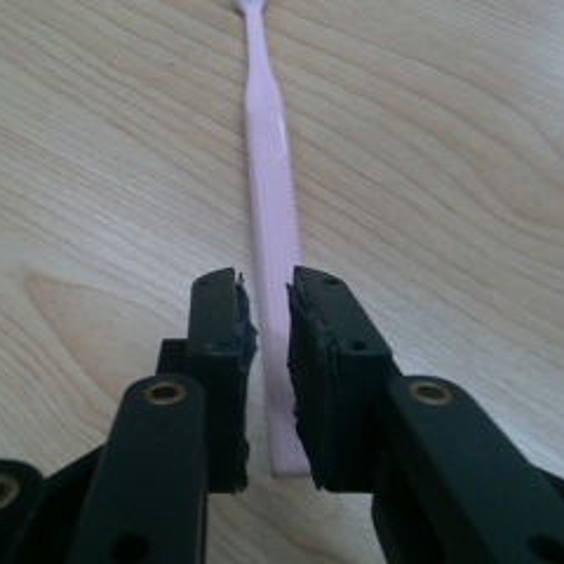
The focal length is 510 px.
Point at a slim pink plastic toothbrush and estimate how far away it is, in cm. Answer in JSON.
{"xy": [269, 177], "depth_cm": 15.2}
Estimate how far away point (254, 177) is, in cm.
15.3
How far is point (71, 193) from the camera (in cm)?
15.9
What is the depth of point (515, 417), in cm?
11.9
